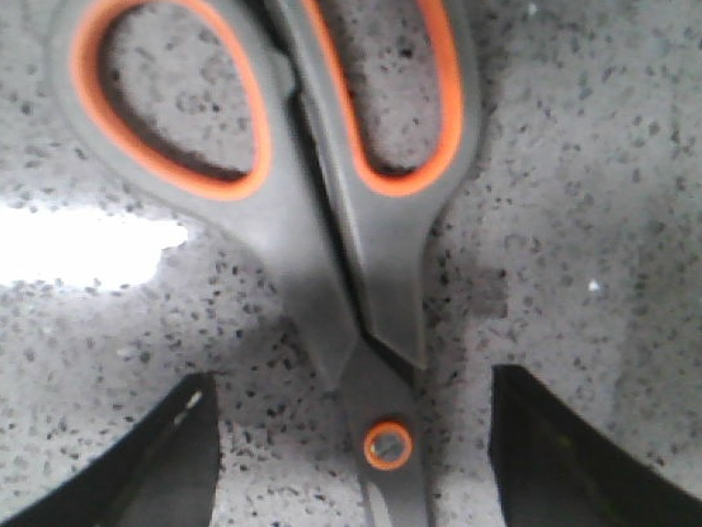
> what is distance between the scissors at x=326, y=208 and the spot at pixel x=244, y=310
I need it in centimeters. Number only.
3.0
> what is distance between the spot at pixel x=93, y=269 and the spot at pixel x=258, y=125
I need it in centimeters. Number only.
4.7
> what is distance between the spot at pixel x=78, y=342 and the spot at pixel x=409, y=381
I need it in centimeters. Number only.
7.2
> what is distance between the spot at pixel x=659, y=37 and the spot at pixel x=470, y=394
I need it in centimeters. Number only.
9.0
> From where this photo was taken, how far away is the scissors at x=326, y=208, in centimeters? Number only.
12.8
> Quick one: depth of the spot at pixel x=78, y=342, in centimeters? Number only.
13.5
